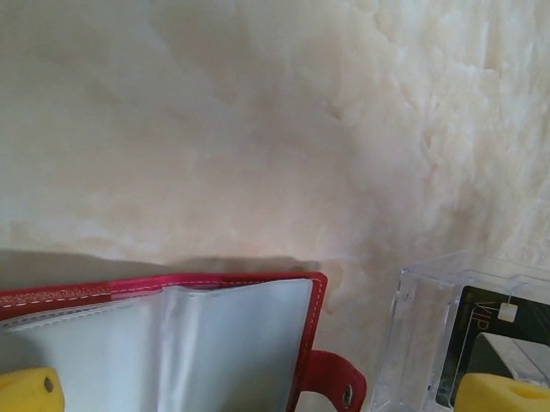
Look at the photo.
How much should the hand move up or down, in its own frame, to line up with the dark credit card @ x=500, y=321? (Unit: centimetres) You'd move 7.4 centimetres down.
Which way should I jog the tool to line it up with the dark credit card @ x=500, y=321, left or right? My answer: right.
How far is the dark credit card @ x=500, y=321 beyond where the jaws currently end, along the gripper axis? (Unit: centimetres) I'd say 12.6 centimetres.
